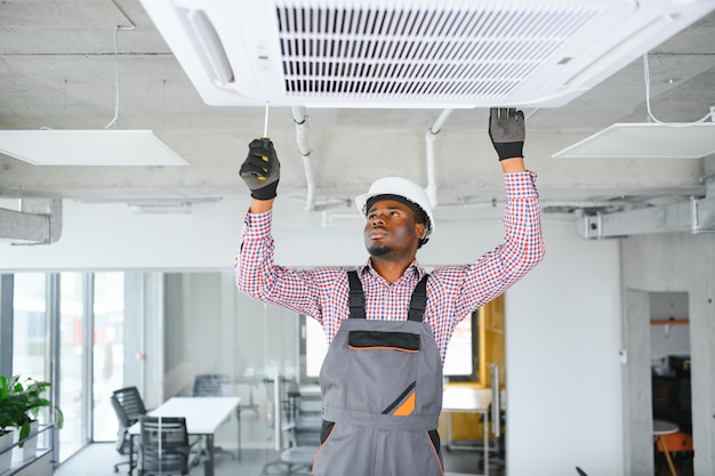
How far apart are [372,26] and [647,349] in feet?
19.6

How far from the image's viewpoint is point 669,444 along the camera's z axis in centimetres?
651

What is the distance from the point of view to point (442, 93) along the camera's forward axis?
112 centimetres

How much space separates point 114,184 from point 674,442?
5.67 meters

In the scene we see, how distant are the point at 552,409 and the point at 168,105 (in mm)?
4437

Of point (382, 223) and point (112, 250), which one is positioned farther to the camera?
point (112, 250)

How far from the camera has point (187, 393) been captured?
20.6ft

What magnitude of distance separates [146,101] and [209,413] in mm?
3354

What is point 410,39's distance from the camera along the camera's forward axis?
35.9 inches

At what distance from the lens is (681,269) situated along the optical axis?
5.02 meters

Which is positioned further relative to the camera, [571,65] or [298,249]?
[298,249]

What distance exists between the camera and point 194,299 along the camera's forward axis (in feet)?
20.6

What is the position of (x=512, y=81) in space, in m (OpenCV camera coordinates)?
(0.25, -0.25, 1.07)

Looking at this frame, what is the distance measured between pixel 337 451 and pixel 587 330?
17.1 feet

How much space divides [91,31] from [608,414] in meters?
5.51

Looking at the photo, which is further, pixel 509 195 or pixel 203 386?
pixel 203 386

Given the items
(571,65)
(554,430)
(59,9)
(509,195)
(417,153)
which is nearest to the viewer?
(571,65)

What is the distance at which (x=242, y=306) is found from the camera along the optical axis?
6.28 metres

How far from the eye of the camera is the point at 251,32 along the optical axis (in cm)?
87

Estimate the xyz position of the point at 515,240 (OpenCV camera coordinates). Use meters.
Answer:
(0.38, 0.01, 1.62)

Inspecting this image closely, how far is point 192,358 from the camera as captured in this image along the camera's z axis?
20.6ft

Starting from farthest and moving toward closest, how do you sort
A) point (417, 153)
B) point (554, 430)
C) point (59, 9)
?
point (554, 430), point (417, 153), point (59, 9)

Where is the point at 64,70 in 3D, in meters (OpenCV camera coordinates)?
(-1.33, -0.76, 3.01)
